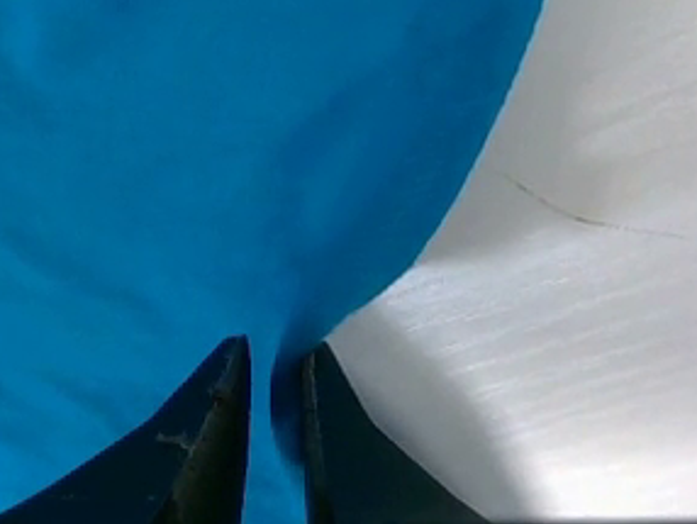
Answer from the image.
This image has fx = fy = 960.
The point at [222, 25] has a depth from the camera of 5.3 in.
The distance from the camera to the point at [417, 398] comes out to 6.7 in.
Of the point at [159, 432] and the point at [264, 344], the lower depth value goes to the point at [159, 432].
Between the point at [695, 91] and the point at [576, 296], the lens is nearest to the point at [695, 91].
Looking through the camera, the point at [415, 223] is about 5.8 in away.
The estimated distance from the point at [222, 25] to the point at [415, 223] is 1.6 in.
